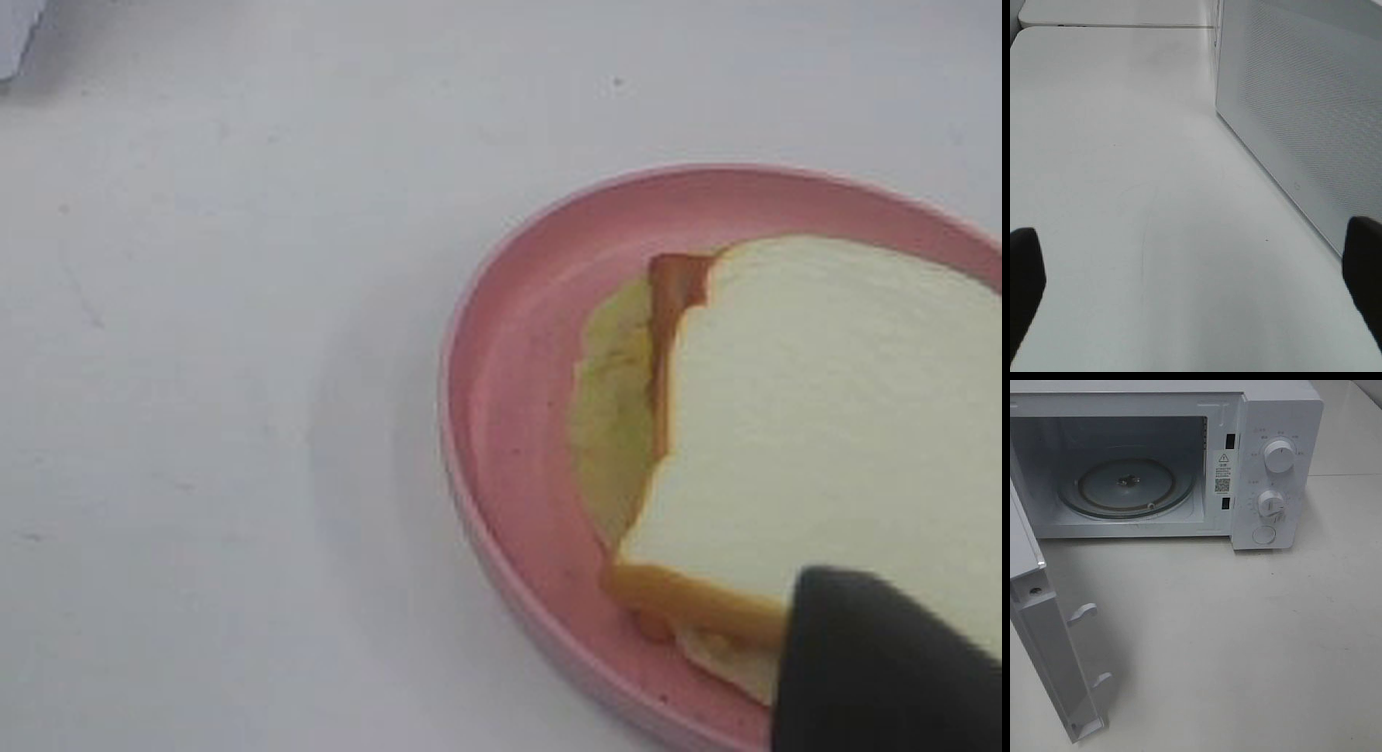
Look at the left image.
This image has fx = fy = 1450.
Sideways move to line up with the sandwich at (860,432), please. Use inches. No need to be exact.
5 to the right

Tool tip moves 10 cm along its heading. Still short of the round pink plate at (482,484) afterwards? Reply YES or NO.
YES.

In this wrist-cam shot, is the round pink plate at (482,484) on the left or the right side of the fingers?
right

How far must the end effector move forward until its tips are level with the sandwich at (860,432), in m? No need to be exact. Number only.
0.25

